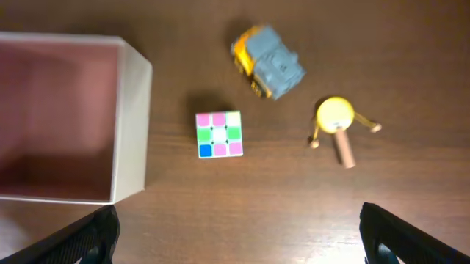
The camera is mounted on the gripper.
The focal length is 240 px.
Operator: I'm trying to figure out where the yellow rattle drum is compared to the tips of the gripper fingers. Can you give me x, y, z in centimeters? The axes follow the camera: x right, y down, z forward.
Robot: 14.9, -5.7, 25.1
